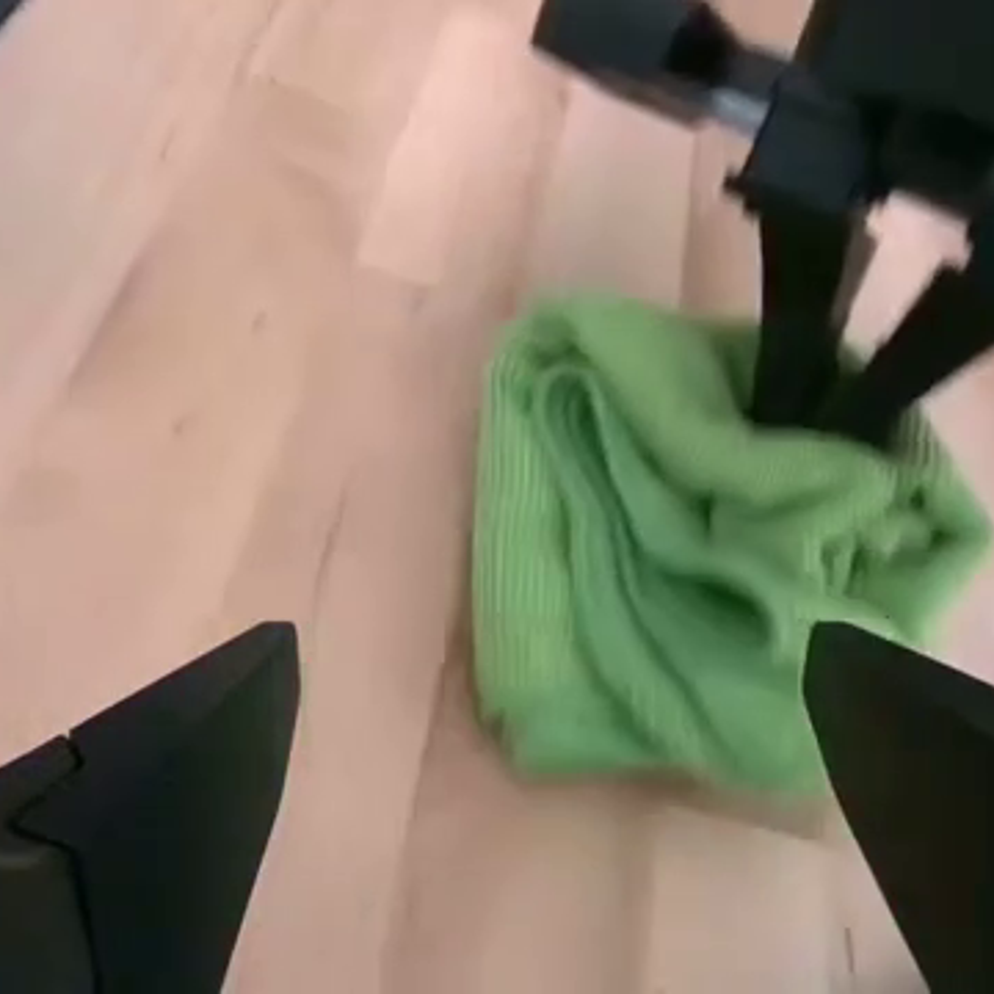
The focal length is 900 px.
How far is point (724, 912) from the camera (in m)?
0.181
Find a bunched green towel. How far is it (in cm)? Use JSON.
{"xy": [710, 556], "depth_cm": 19.2}
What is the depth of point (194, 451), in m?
0.191
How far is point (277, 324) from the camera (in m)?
0.213
